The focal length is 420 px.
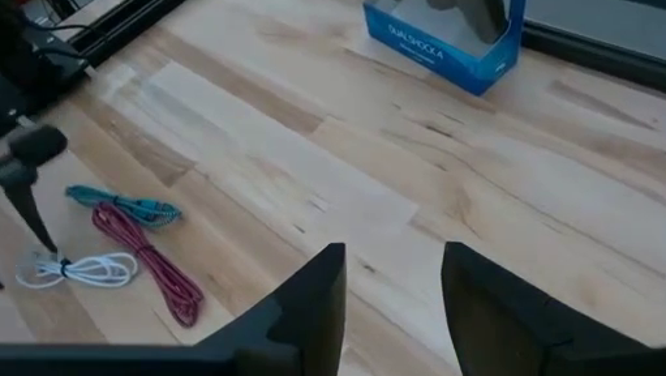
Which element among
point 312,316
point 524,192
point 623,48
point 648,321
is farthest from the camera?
point 623,48

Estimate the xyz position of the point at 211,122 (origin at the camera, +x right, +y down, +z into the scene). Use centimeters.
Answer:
(-14.1, -7.7, 50.3)

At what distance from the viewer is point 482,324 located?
3.04 inches

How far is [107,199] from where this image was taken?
18.12 inches

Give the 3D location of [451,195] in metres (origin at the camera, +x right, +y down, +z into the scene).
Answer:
(0.106, 0.006, 0.372)

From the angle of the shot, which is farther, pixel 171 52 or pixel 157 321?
pixel 171 52

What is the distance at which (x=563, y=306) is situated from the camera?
6.8cm

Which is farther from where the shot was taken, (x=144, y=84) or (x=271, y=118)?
(x=144, y=84)

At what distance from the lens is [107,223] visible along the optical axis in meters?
0.440

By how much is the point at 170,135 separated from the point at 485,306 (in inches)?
19.31

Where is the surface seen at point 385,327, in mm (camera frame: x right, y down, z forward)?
(40, 107, 324)

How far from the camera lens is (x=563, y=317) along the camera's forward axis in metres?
0.064

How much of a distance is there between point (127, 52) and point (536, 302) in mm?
687

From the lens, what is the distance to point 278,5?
60.6cm

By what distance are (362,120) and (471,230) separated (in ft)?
0.547

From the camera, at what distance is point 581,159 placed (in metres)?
0.360

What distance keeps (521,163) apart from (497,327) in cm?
33.6

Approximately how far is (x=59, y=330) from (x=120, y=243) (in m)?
0.091

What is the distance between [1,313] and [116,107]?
0.882 ft

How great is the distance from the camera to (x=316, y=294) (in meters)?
0.076

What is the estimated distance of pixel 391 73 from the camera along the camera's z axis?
477 millimetres

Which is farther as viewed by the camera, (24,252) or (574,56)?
(24,252)

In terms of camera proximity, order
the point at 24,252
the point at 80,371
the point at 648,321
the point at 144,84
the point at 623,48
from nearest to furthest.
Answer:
the point at 80,371 → the point at 648,321 → the point at 623,48 → the point at 24,252 → the point at 144,84
